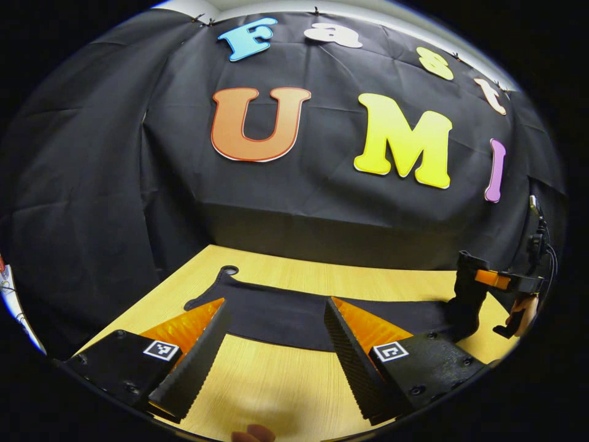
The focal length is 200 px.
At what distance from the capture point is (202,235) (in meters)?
0.684

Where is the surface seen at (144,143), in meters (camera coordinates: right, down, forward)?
(-0.546, -0.330, 0.515)

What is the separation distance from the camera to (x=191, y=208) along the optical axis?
0.622 m

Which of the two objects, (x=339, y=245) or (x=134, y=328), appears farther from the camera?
(x=339, y=245)

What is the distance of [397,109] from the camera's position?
466 millimetres

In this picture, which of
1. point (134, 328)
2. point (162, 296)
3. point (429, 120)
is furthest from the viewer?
point (429, 120)

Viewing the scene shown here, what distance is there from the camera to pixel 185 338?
0.076 metres

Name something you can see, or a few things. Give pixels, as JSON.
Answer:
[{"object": "wooden table", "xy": [259, 393]}]

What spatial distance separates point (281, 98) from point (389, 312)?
74.3 centimetres

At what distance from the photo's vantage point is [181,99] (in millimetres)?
483

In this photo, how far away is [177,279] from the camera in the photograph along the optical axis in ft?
1.408

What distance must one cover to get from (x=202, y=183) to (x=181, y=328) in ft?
1.896

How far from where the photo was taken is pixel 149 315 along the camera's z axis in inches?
10.70

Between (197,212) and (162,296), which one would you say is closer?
(162,296)

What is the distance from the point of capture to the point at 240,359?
235mm

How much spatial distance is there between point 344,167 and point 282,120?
242 millimetres

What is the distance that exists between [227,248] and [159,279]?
376mm

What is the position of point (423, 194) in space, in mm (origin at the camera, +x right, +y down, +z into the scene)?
(415, -97, 528)
